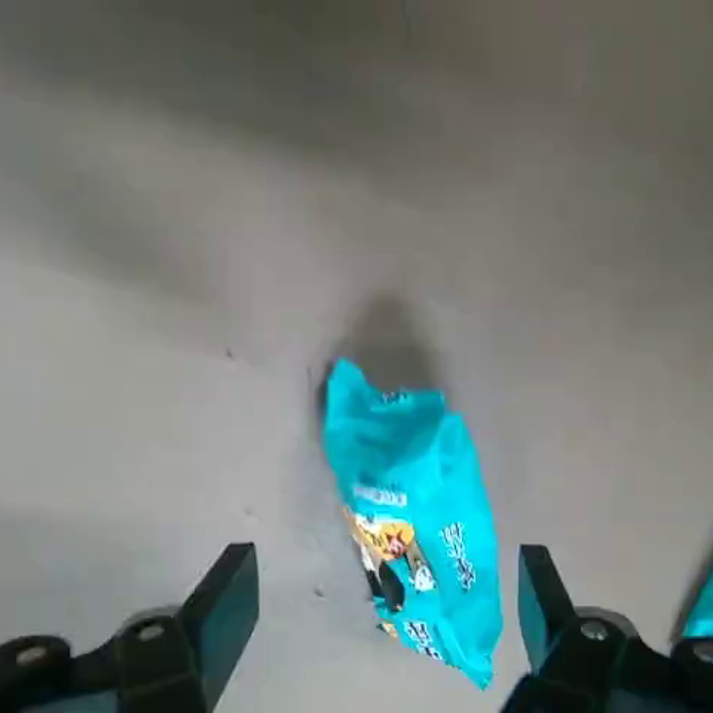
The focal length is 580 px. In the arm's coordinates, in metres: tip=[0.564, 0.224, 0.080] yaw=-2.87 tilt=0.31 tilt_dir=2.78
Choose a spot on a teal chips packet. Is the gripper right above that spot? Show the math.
Teal chips packet: pixel (413, 539)
Going straight down, the gripper lands at: (372, 503)
Error right in the picture: about 0.014 m
Error up in the picture: about -0.016 m
Picture right, in the arm's axes = (cos(yaw), sin(yaw)) = (cos(-2.87), sin(-2.87)) = (-0.963, -0.268)
Picture up, in the arm's axes = (-sin(yaw), cos(yaw)) = (0.268, -0.963)
Move = error right * picture right + error up * picture up = 0.014 * (-0.963, -0.268) + (-0.016) * (0.268, -0.963) = (-0.018, 0.012) m
New position = tip + move = (0.564, 0.224) + (-0.018, 0.012) = (0.546, 0.236) m
Distance to move = sqrt((-0.018)^2 + 0.012^2) = 0.022 m
Lined up (within 0.02 m)? 0.022 >= 0.02, so no
